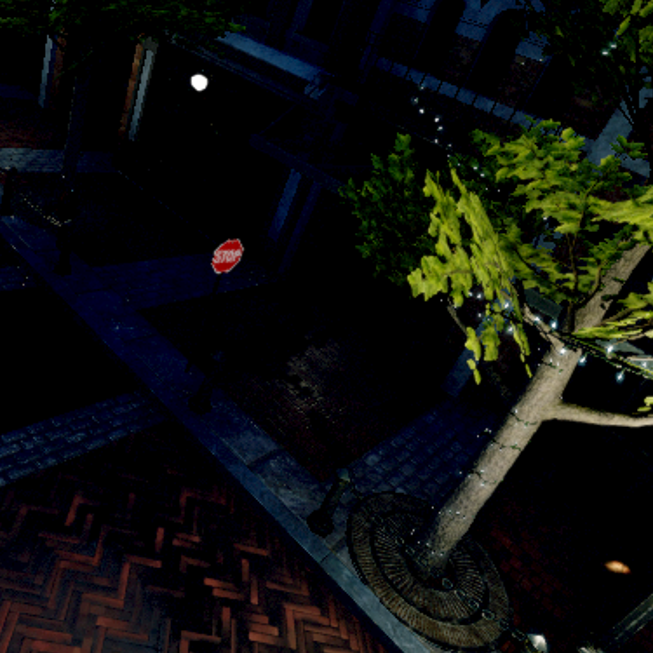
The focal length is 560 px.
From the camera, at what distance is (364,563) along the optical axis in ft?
19.5

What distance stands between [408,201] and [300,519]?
3468 mm

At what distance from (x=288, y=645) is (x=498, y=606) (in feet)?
8.00

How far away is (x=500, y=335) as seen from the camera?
364 inches

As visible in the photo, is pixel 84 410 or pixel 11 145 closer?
pixel 84 410

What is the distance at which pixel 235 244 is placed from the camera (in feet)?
21.3

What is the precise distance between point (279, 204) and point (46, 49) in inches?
355

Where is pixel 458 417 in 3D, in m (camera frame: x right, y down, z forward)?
(1.96, 1.39, 9.20)

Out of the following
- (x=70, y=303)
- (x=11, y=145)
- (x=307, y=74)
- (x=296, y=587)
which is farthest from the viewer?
(x=11, y=145)

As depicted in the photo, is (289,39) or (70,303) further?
(289,39)

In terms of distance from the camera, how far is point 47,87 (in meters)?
14.2

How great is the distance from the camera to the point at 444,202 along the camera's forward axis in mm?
3359

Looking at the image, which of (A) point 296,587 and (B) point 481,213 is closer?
(B) point 481,213

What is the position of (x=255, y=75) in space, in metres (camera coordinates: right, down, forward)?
(-1.41, -4.79, 10.37)

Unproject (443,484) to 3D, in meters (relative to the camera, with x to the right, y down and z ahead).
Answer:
(1.42, 2.02, 7.59)

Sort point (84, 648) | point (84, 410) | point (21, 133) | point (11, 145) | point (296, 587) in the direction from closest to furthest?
1. point (84, 648)
2. point (296, 587)
3. point (84, 410)
4. point (11, 145)
5. point (21, 133)

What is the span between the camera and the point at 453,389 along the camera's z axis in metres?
9.67

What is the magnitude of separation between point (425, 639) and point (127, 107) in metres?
12.3

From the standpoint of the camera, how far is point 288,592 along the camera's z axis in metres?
5.41

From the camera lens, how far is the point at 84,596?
14.7 ft

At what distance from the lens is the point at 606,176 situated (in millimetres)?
3440

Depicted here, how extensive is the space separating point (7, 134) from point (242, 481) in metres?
10.6

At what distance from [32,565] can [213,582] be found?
63.8 inches
